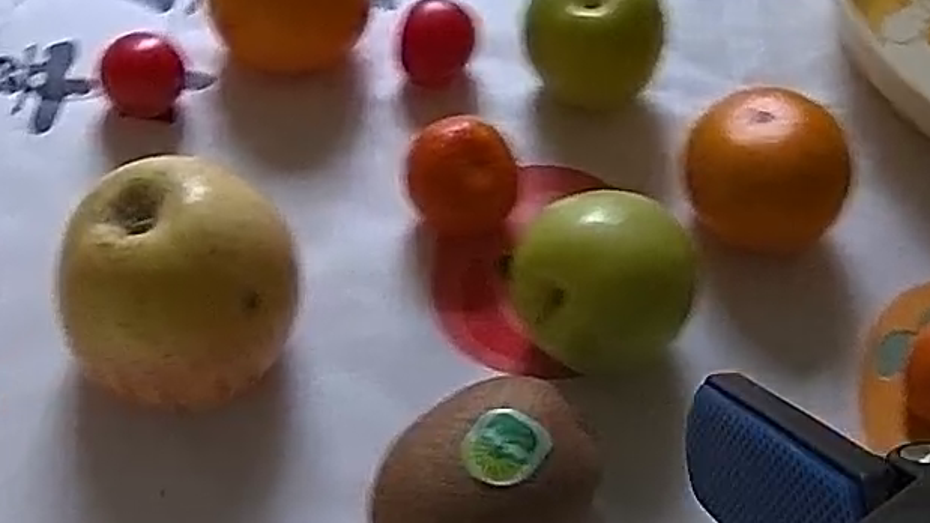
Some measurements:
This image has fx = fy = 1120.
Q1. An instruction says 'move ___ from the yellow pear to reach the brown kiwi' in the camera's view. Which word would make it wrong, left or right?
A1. left

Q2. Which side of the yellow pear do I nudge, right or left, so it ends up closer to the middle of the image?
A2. left

